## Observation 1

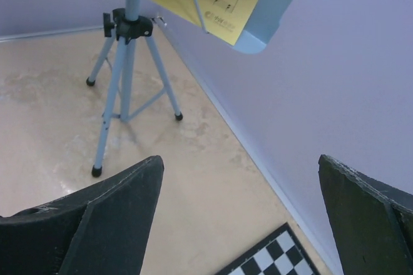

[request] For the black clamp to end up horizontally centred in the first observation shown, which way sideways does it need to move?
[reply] right
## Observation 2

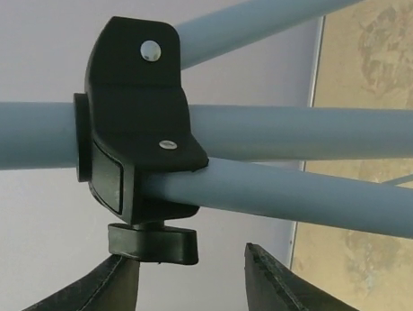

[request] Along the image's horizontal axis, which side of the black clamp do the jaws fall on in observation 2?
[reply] right
